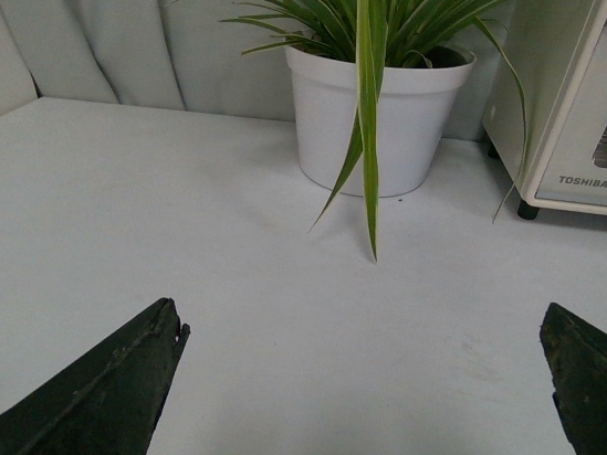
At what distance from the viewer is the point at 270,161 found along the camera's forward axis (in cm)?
48.9

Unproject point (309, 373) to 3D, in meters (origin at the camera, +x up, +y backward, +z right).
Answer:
(-0.085, -0.253, 0.003)

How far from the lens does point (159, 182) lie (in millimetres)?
437

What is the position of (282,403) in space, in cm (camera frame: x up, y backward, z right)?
(-9.5, -23.6, -1.1)

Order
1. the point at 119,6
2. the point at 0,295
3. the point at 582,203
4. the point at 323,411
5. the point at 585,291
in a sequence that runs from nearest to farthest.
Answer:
1. the point at 323,411
2. the point at 0,295
3. the point at 585,291
4. the point at 582,203
5. the point at 119,6

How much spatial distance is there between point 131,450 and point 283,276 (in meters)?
0.245

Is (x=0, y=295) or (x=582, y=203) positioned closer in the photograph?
(x=0, y=295)

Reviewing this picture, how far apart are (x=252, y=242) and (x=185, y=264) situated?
0.057 m

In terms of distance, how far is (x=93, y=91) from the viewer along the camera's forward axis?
1.966ft

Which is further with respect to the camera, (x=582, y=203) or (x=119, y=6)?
(x=119, y=6)

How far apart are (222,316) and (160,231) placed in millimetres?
117

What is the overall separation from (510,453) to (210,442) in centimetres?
15.1

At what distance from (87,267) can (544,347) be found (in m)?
0.312

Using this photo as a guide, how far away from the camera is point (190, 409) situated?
23.1 cm

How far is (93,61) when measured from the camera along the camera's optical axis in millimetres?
571

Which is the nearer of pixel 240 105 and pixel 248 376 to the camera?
pixel 248 376

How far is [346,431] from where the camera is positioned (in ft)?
0.735

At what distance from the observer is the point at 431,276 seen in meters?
0.334

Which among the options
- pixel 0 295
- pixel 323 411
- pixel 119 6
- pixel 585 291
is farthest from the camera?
pixel 119 6

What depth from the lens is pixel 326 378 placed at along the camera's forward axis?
25.1cm

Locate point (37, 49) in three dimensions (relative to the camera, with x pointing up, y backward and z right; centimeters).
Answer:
(22.9, -57.1, -34.1)

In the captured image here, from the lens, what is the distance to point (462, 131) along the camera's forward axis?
0.547 metres

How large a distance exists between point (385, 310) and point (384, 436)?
9.3 centimetres
